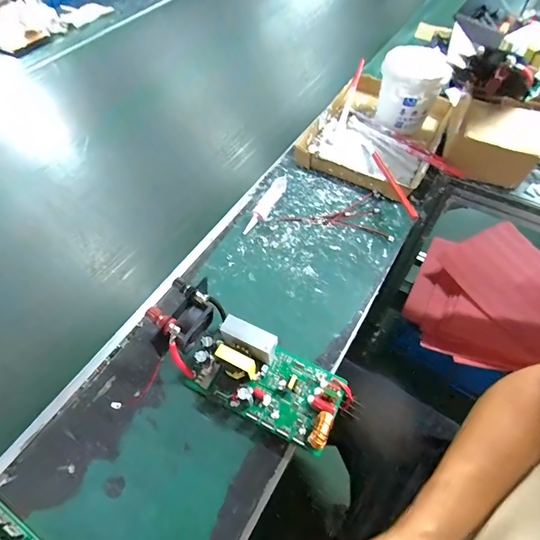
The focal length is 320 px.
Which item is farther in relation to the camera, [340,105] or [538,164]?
[340,105]

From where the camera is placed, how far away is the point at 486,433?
333 mm

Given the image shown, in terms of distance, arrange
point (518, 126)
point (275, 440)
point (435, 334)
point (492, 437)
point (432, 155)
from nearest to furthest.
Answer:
1. point (492, 437)
2. point (275, 440)
3. point (518, 126)
4. point (432, 155)
5. point (435, 334)

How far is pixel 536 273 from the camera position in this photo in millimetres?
908

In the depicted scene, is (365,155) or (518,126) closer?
(518,126)

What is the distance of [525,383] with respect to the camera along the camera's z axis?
0.344 meters

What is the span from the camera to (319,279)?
1.641 ft

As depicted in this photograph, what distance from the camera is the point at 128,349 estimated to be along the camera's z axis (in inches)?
17.98

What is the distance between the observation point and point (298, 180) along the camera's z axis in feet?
2.049

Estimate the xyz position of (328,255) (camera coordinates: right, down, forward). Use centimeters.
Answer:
(9.5, -2.4, 52.6)

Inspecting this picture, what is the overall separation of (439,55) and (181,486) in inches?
32.70

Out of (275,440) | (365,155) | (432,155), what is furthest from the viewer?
(365,155)

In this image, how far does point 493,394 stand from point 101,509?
17.72 inches

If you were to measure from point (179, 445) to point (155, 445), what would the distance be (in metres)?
0.029

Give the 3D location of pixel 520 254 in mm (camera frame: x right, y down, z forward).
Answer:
(753, -45, 955)

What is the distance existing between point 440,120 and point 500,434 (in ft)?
2.411

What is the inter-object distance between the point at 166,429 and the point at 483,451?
13.90 inches

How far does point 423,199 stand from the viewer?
58.9 centimetres

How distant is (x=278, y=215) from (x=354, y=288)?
0.191 meters

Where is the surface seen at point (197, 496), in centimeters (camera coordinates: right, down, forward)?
(-8.2, 25.4, 36.7)

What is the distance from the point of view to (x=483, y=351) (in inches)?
33.22

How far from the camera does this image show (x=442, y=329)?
0.910 metres

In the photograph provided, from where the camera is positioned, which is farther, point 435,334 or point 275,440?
point 435,334
